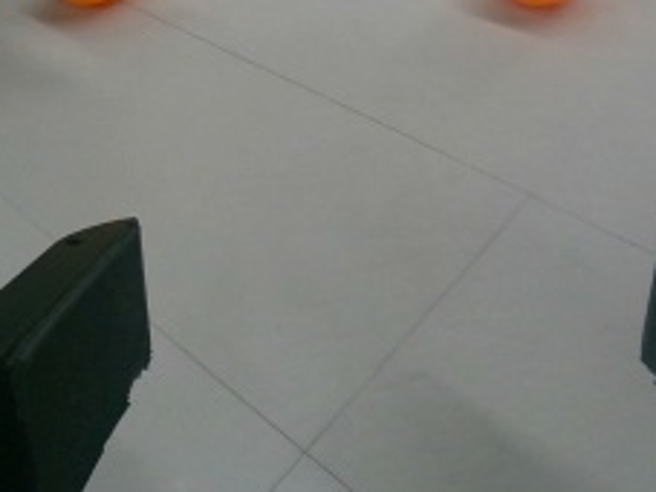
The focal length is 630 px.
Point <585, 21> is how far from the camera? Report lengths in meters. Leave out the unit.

0.226

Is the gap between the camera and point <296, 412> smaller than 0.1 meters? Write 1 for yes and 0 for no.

0

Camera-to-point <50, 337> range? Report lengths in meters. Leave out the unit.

0.068

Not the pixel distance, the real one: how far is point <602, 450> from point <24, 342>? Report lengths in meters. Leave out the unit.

0.111

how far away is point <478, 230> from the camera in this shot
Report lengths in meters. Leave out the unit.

0.166

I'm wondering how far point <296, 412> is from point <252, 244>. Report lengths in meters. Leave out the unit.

0.049

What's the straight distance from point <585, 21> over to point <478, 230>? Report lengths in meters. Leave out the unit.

0.113

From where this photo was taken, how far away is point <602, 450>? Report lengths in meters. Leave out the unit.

0.127

